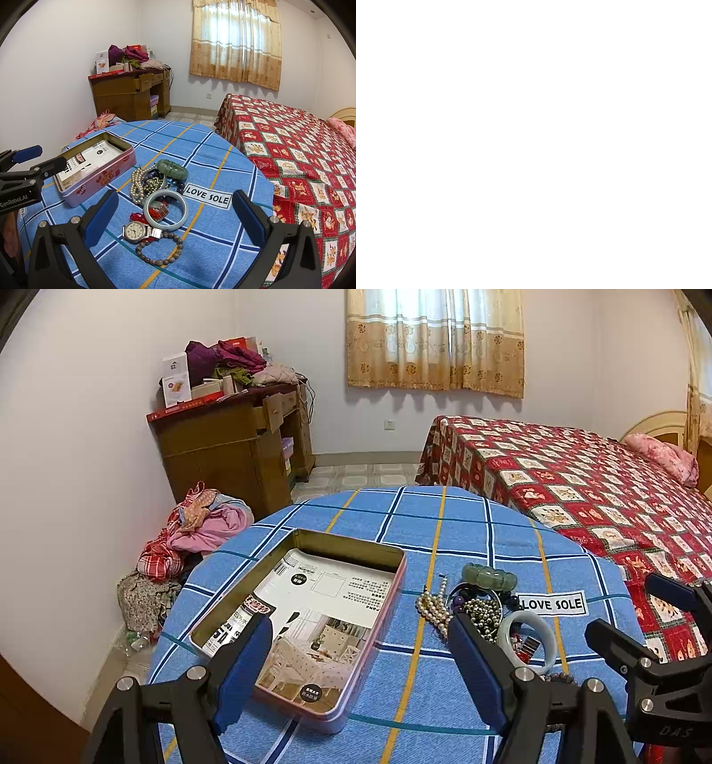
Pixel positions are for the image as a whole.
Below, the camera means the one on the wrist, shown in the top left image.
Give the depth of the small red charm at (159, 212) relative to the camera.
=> 0.204 meters.
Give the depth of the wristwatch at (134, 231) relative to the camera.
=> 0.174 meters.
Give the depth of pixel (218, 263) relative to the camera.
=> 0.130 meters.
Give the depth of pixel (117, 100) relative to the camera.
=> 1.239 meters.
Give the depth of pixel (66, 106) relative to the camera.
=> 0.946 meters.
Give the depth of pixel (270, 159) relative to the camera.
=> 0.336 meters.
